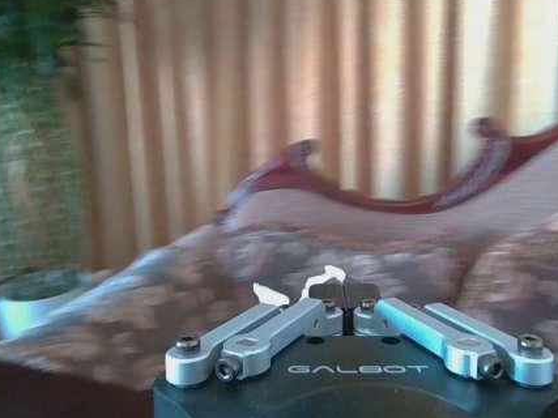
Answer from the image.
Q: I need to know: is the spot at (96, 320) nearer the camera than the spot at (110, 188) is?
A: Yes.
Q: Which is closer to where the photo was taken from, the spot at (424, 221) or the spot at (390, 92)?
A: spot at (424, 221)
Q: camera to the spot at (256, 62) distance pls
(in m) Leave out the unit.
A: 2.22
Q: Guess how far the spot at (243, 79) is from the lens. (in m) Leave out the unit.
A: 2.27
Q: How far into the scene is the spot at (289, 94), counting from the camera (m)? Leave out the unit.
A: 2.22
Q: Estimate the true distance between the spot at (289, 94) and the spot at (390, 92). (in m) Leave out the unit.
A: 0.45
